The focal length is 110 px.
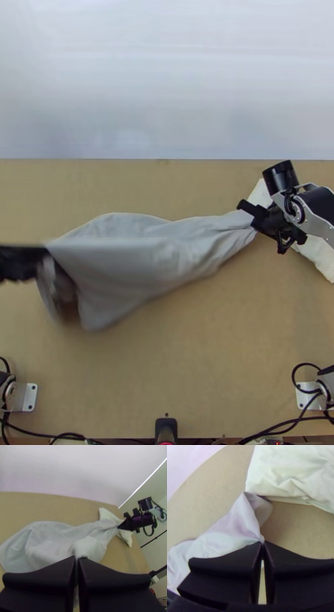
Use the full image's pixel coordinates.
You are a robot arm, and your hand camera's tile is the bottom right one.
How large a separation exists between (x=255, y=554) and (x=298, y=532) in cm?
15.6

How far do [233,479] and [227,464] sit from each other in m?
0.060

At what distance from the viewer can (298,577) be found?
3.9 cm

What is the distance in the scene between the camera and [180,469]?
1.181 feet

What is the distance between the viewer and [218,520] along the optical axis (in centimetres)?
24.1

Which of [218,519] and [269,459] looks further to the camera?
[218,519]

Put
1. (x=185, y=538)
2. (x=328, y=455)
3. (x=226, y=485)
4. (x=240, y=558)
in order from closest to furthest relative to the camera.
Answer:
1. (x=240, y=558)
2. (x=328, y=455)
3. (x=226, y=485)
4. (x=185, y=538)

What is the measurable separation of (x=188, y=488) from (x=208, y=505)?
0.133 metres

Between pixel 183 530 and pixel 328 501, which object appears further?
pixel 183 530

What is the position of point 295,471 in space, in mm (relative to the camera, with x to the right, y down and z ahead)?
(77, -98, 153)

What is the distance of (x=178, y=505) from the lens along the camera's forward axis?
1.087ft

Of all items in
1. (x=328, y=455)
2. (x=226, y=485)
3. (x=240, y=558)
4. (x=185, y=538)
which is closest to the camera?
(x=240, y=558)

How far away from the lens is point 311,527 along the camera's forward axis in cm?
18.5

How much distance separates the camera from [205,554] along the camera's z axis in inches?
10.47

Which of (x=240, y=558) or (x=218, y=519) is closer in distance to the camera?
(x=240, y=558)

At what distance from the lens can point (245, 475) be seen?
0.231m

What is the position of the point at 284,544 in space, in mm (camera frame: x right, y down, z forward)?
(67, 33, 206)

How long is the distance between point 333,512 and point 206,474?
35.2cm

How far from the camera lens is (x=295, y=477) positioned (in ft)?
0.508

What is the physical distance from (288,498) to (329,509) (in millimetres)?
82

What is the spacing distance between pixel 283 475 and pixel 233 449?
19.7 cm

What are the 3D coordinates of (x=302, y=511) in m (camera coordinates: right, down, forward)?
(0.102, -0.032, 0.190)

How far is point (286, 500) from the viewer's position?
194 millimetres
